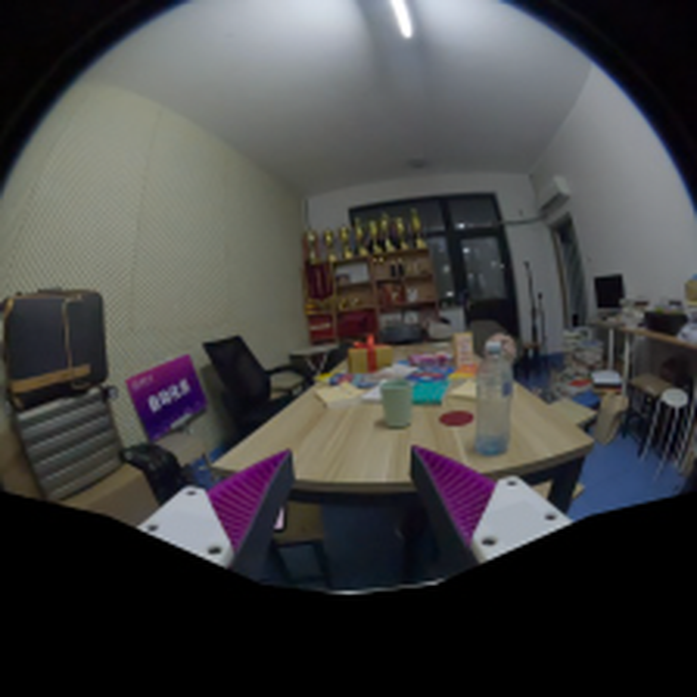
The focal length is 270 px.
**Which is farther from the spot the photo was taken from, the spot at pixel 493,415 or the teal cup located at 396,399?**
The teal cup located at 396,399.

**Let me check the distance from the teal cup located at 396,399 to the spot at pixel 278,132. Report lengths in m. A rough figure will do.**
2.9 meters.

**Let me know the depth of the spot at pixel 564,266. Report lengths in m. A rough figure will do.**
3.1 meters.

**What is the distance between the camera and the spot at pixel 147,437? Report lengths in m. A rough figure will do.**
1.2 meters.

